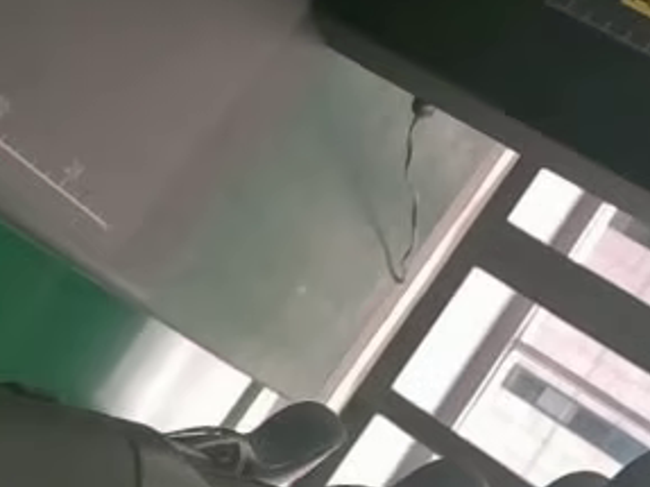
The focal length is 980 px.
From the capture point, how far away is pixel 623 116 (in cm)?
38.2

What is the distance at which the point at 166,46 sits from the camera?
0.378 metres

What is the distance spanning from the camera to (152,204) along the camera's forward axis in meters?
0.425

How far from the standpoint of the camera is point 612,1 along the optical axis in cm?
39.8

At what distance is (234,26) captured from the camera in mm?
404

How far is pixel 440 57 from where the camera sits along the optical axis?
412 mm

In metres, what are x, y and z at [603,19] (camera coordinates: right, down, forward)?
(0.117, -0.094, 0.397)

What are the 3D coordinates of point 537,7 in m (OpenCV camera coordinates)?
(0.091, -0.100, 0.407)

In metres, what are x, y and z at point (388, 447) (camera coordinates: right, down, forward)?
(0.191, 0.585, 2.810)

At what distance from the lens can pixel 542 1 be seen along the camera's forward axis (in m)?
0.407

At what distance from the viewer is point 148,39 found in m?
0.369

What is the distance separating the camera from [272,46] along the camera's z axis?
1.418ft
